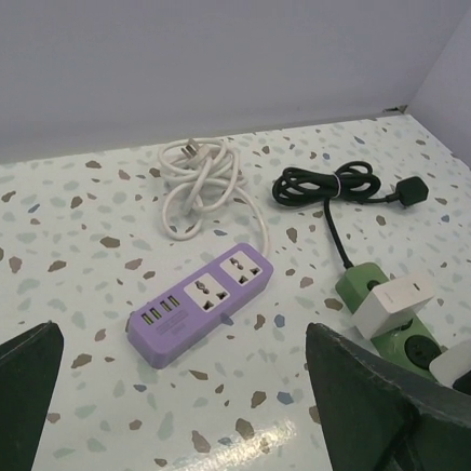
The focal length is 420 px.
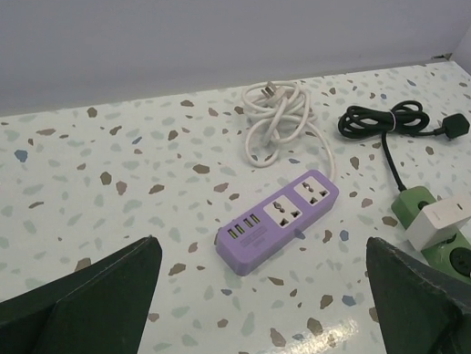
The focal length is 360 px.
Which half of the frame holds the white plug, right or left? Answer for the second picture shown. right
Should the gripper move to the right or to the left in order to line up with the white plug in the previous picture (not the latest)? right
